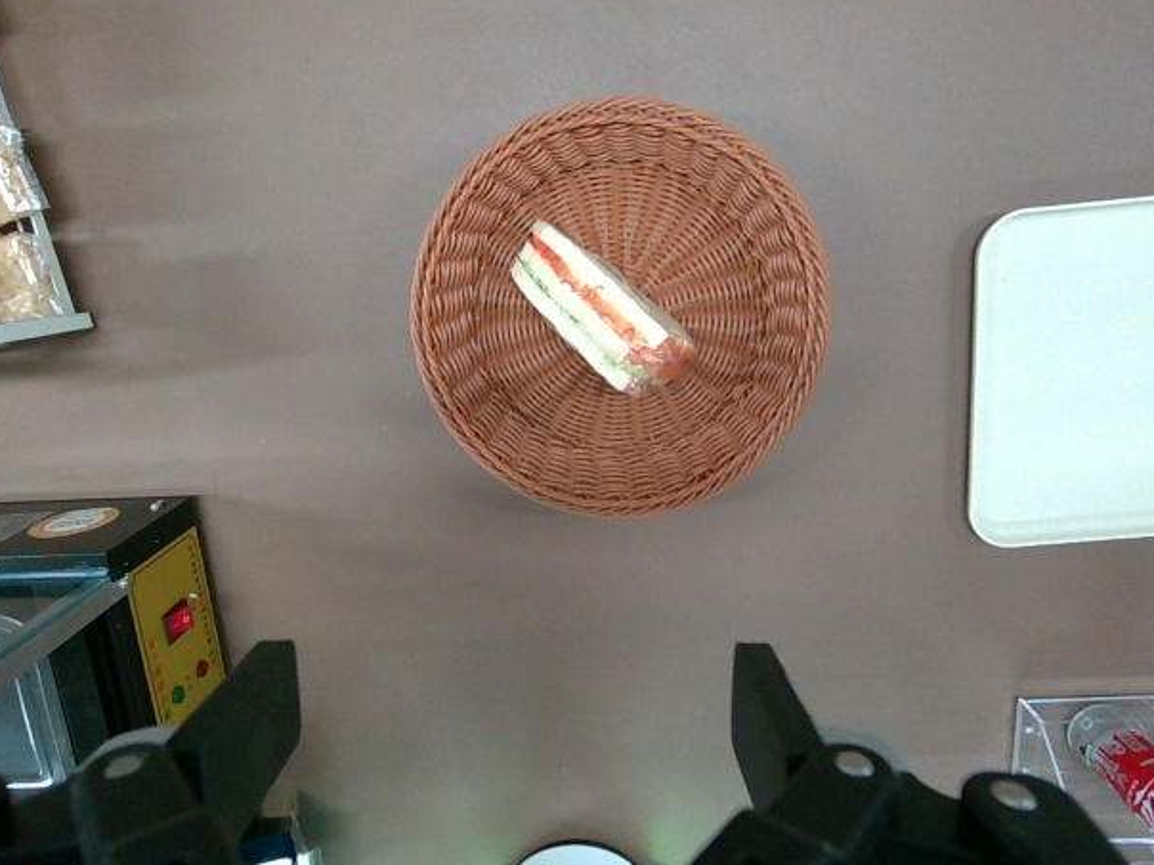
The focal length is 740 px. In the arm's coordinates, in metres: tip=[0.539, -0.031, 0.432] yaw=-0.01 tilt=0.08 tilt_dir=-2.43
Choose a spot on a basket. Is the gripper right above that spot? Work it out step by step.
Basket: at (644, 178)
Where the gripper would land: (589, 367)
Error right in the picture ≈ 0.041 m
Error up in the picture ≈ 0.138 m
Picture right, in the arm's axes = (cos(yaw), sin(yaw)) = (cos(-0.01), sin(-0.01)) = (1.000, -0.010)
Picture up, in the arm's axes = (-sin(yaw), cos(yaw)) = (0.010, 1.000)
Move = error right × picture right + error up × picture up = 0.041 × (1.000, -0.010) + 0.138 × (0.010, 1.000) = (0.042, 0.138) m
New position = tip + move = (0.539, -0.031) + (0.042, 0.138) = (0.581, 0.107) m
Length of the move = √(0.042² + 0.138²) = 0.144 m
Lined up (within 0.02 m)? 0.144 ≥ 0.02, so no
